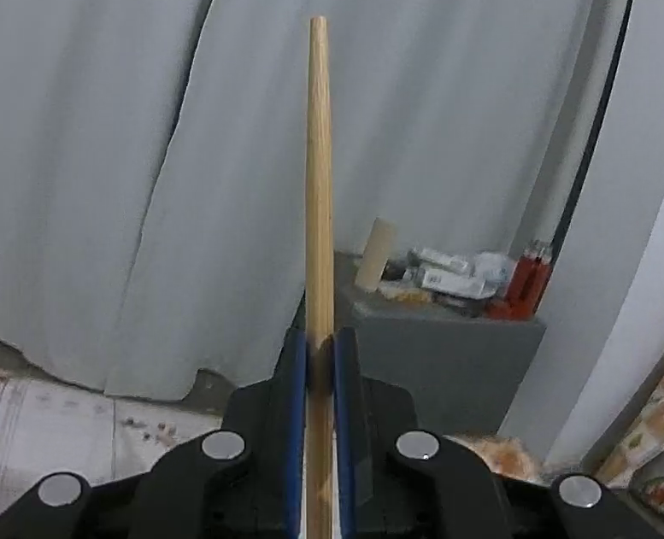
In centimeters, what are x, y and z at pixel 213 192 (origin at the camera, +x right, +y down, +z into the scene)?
(-23.9, -15.3, 102.7)

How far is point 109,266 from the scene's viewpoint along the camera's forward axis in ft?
3.335

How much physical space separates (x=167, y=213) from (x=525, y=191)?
98.4 cm

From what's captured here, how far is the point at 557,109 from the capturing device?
1332 mm

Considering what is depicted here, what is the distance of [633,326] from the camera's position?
1.227 metres

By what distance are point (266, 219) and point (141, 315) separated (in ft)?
1.135

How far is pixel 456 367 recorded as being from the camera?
1.147 m

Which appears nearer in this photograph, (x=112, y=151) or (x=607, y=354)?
(x=112, y=151)

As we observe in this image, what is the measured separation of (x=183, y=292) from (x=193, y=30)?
542mm

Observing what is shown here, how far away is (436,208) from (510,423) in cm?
68.4

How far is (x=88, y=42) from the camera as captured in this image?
851 mm

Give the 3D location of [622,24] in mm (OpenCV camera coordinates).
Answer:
(833, -670, 1201)

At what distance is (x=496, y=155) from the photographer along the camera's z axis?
4.366ft

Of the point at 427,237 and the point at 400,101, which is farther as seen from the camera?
the point at 427,237

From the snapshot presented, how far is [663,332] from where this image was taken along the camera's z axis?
1292mm

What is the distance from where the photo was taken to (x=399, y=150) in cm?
121.5

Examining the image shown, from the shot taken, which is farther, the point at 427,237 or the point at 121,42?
the point at 427,237

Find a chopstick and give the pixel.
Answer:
[318, 184]
